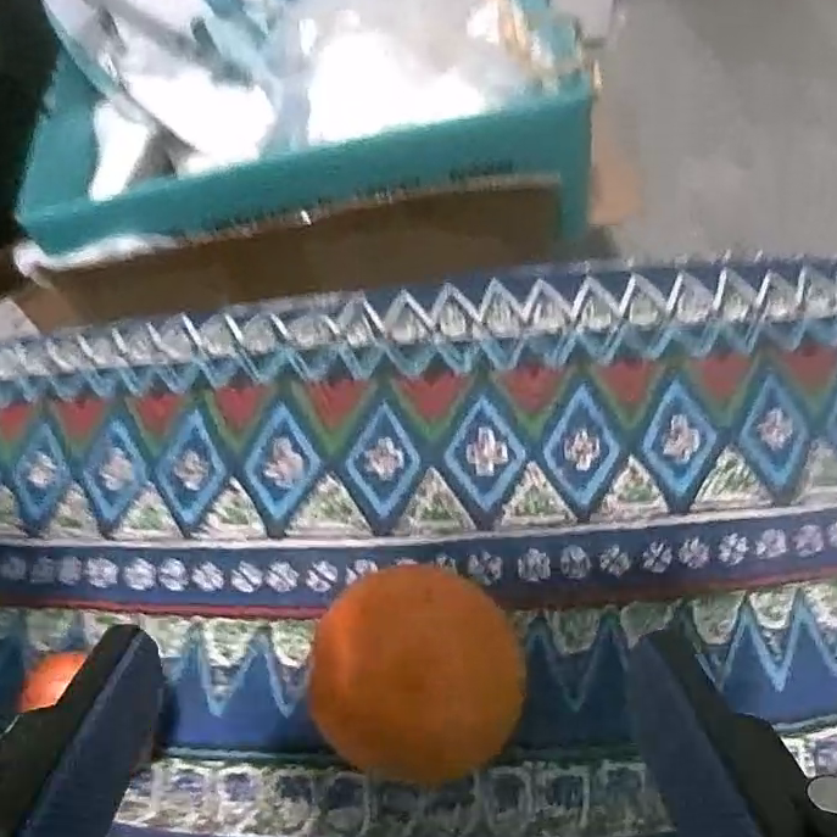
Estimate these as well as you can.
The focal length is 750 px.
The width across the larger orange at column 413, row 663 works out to 6 centimeters.
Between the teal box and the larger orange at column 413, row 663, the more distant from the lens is the teal box.
